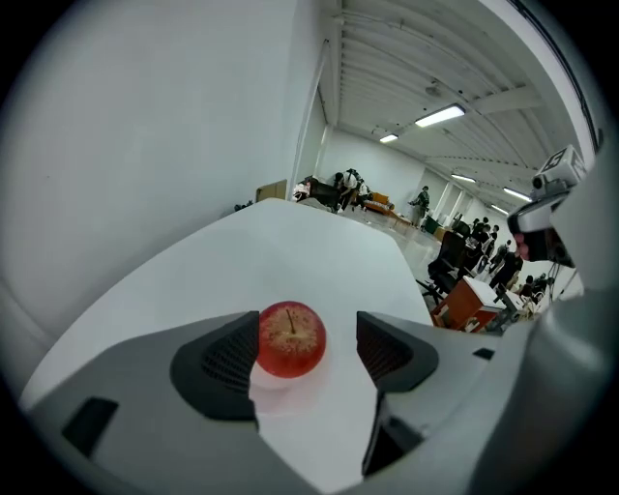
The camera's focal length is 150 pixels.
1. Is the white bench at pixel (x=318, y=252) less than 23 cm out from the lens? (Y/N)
N
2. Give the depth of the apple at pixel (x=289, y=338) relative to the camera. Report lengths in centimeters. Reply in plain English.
Roughly 11.3 cm from the viewpoint.
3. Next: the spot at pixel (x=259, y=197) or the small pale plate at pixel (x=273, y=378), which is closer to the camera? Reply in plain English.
It looks like the small pale plate at pixel (x=273, y=378) is nearer.
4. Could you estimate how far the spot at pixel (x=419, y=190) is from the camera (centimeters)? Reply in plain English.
Its depth is about 466.0 cm.
